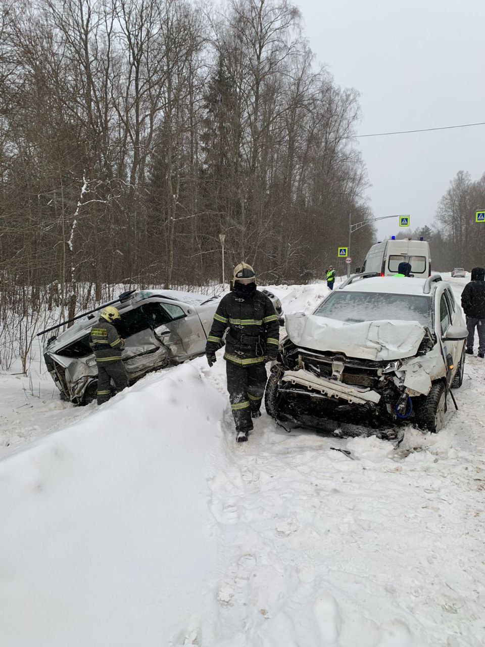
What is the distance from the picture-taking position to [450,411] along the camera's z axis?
16.5 ft

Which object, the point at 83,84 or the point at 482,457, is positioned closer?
the point at 482,457

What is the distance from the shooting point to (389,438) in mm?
3881

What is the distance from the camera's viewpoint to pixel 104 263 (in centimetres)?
1304

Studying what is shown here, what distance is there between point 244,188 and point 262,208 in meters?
1.57

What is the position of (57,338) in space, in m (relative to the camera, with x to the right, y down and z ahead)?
(-3.24, 0.26, 6.97)

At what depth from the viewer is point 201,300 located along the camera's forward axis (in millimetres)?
7586

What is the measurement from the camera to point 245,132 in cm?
2288

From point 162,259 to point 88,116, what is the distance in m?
6.27

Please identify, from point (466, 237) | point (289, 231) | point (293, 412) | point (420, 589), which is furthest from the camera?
point (466, 237)

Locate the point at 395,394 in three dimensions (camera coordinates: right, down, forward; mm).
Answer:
(1485, 685, 3875)

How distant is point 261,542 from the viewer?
8.43 ft

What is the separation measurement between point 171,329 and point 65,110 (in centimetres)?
1011

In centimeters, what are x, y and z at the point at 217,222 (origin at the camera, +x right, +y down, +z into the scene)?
(-135, -560, 2205)

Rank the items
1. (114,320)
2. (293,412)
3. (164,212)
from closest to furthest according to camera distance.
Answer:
(293,412), (114,320), (164,212)

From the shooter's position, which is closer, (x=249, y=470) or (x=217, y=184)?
(x=249, y=470)

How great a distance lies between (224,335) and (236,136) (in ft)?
68.4

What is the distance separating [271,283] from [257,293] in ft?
70.4

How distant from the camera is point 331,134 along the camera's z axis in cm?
3756

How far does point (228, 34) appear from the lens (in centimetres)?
2348

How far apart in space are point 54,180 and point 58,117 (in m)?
2.63

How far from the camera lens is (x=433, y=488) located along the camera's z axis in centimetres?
309

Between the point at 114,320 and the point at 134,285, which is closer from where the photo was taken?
the point at 114,320
